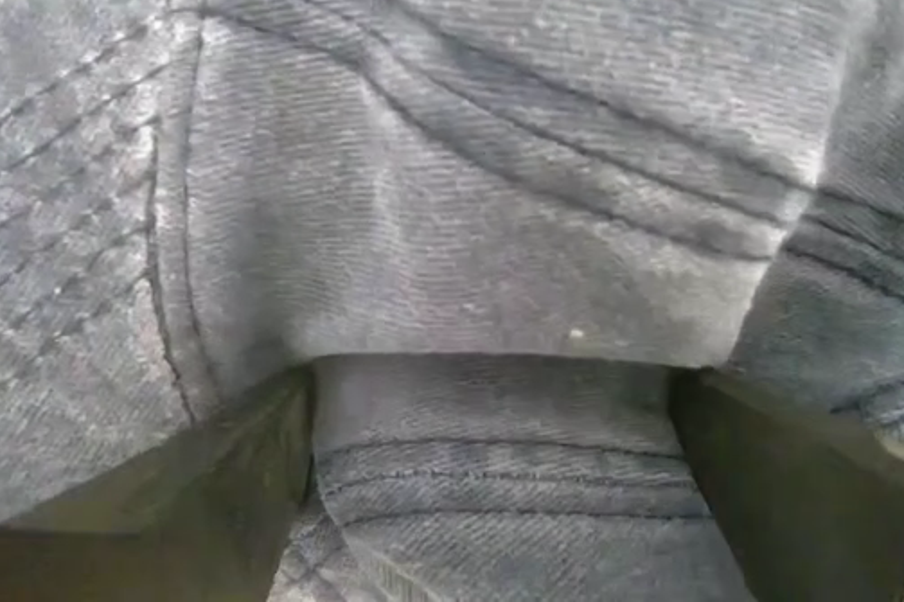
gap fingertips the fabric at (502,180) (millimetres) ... 43
